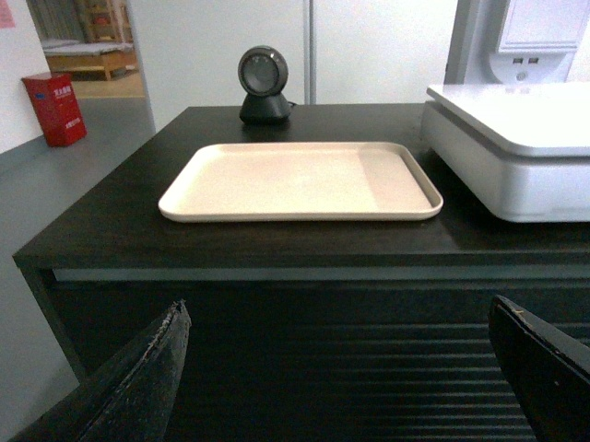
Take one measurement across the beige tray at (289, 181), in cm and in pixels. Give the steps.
Actual size ≈ 30.6 cm
Edge pixels: (172, 182), (429, 180)
Size in the image = √((429 − 172)² + (182 − 180)²) = 257 px
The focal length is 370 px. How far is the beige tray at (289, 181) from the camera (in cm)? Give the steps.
Depth = focal length × actual size ÷ size in the image = 370 × 30.6 ÷ 257 = 44.1 cm
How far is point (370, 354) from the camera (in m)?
0.379
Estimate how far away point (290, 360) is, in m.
0.383
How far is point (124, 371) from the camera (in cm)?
7.3
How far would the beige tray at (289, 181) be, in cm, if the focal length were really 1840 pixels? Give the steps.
Depth = focal length × actual size ÷ size in the image = 1840 × 30.6 ÷ 257 = 219.1 cm
